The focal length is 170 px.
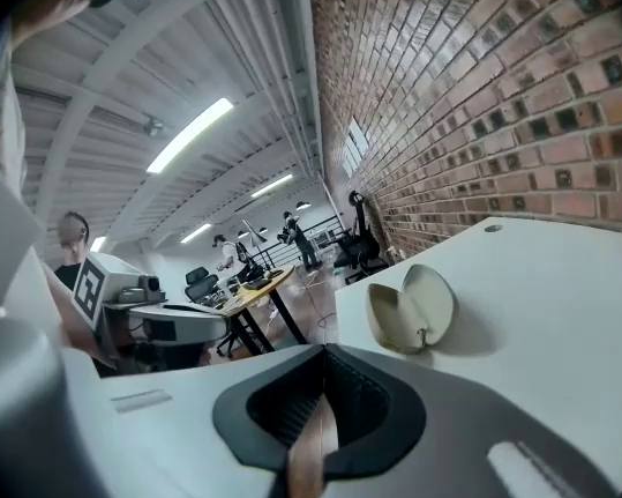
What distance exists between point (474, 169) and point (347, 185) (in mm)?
2390

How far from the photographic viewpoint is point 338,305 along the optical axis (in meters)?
0.43

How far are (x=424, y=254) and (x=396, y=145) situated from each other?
73.6cm

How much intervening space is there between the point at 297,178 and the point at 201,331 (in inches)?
192.48

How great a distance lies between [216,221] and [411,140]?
4.89 metres

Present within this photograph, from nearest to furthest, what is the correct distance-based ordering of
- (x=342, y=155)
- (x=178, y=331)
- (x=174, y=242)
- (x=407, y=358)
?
(x=178, y=331)
(x=407, y=358)
(x=342, y=155)
(x=174, y=242)

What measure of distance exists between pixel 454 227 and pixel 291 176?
4399 mm

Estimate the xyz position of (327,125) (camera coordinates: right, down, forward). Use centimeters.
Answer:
(19.0, -166.3, 209.5)

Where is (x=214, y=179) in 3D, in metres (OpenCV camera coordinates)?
(-2.266, -1.625, 3.737)

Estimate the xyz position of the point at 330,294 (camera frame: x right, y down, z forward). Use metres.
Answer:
(0.277, 0.643, 2.423)

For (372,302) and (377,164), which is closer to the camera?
(372,302)

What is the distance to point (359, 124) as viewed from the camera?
1167 mm

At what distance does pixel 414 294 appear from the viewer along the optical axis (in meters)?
0.28

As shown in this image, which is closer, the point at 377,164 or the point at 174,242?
the point at 377,164

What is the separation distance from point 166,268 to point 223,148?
360.1cm

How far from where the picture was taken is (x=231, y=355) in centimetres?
192.4

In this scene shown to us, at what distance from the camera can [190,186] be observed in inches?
134.46

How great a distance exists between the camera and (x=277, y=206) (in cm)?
470.0

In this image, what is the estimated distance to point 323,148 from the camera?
10.538 ft

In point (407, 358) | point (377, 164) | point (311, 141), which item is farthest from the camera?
point (311, 141)

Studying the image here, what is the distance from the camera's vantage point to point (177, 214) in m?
3.92

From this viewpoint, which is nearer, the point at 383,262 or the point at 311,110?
the point at 383,262

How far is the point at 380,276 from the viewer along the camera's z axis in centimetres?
47.2
